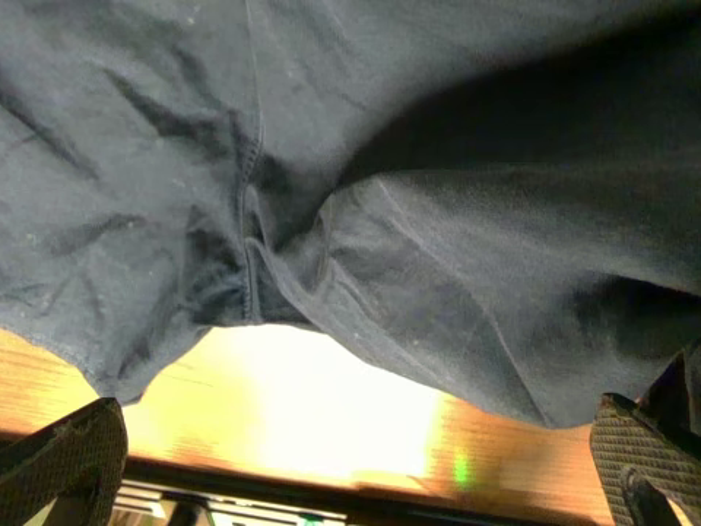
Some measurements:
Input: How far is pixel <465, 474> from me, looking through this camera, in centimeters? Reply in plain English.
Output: In this image, the depth of pixel <465, 474> is roughly 37.8 centimeters.
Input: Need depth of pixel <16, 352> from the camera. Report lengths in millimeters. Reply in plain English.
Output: Along the camera's viewing axis, pixel <16, 352> is 380 millimeters out.
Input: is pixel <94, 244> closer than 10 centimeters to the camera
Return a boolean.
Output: false
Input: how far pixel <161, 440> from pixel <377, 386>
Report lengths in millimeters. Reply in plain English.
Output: Measured point to point, pixel <161, 440> and pixel <377, 386> are 217 millimeters apart.
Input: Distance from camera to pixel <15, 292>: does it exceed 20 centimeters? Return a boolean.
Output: true
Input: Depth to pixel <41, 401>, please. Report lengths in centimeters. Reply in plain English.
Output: The z-distance from the camera to pixel <41, 401> is 41.6 centimeters.
